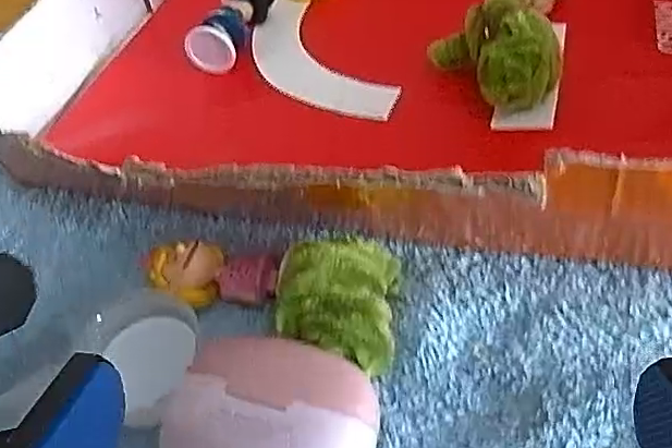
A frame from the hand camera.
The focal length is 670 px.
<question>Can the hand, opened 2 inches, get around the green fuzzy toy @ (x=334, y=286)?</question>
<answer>Yes</answer>
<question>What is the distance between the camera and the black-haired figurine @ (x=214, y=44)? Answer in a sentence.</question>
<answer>Measured from the camera, the black-haired figurine @ (x=214, y=44) is 9.9 inches away.</answer>
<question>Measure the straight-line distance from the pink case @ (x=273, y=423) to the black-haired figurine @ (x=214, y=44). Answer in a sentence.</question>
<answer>distance from the pink case @ (x=273, y=423) to the black-haired figurine @ (x=214, y=44) is roughly 6.3 inches</answer>
